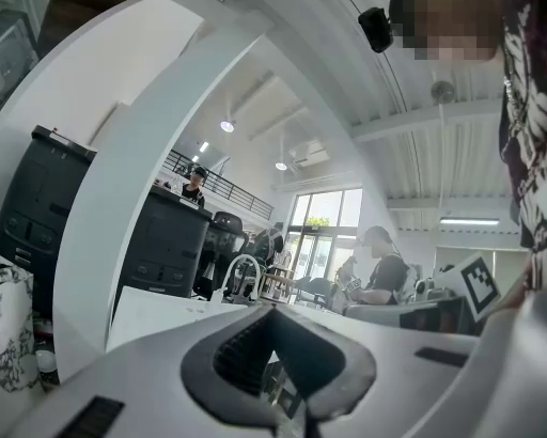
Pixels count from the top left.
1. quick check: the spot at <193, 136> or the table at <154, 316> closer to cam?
the table at <154, 316>
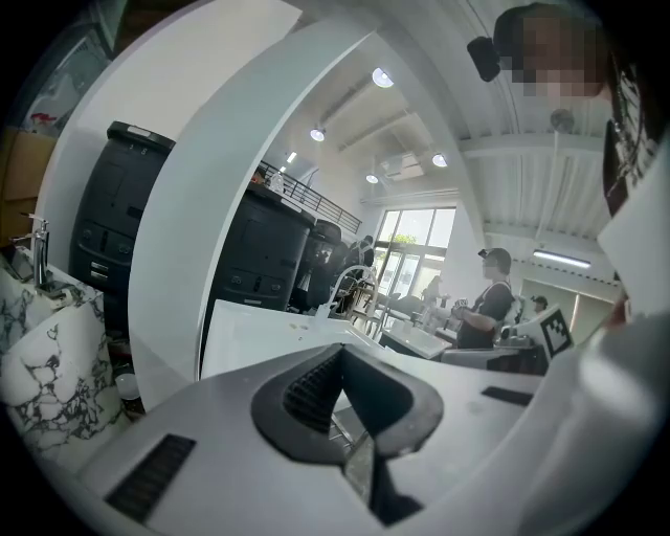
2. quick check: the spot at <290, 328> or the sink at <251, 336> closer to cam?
the sink at <251, 336>
